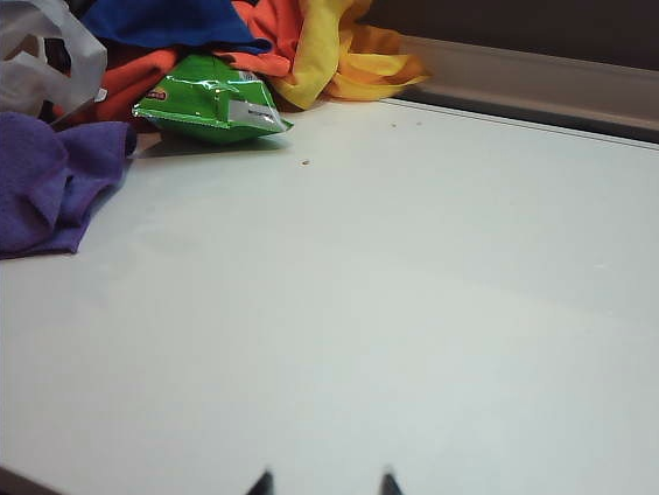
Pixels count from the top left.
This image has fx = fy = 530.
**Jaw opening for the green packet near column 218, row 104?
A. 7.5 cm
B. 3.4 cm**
A

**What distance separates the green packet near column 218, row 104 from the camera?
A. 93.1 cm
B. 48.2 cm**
B

